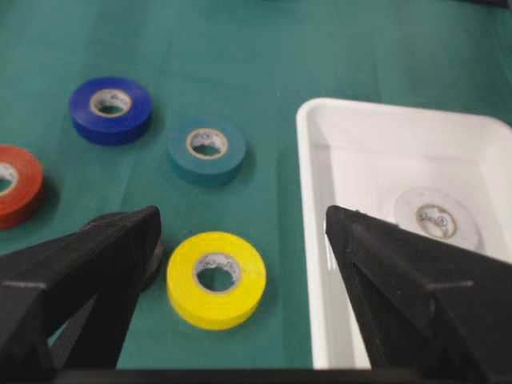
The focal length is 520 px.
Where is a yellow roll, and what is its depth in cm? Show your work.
Position in the image: (209, 310)
Opposite edges: (167, 281), (266, 281)
Apparent size = 266 - 167 = 99 px
True size ≈ 7.3 cm
Distance from the camera = focal length * true size / apparent size = 520 * 7.3 / 99 = 38.3 cm
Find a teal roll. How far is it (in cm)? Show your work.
Position in the image: (206, 147)
Opposite edges: (169, 145), (243, 157)
Apparent size = sqrt((243 - 169)^2 + (157 - 145)^2) = 75 px
True size ≈ 6.6 cm
Distance from the camera = focal length * true size / apparent size = 520 * 6.6 / 75 = 45.8 cm
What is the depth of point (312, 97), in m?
0.558
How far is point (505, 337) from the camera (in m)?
0.077
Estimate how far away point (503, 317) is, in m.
0.078
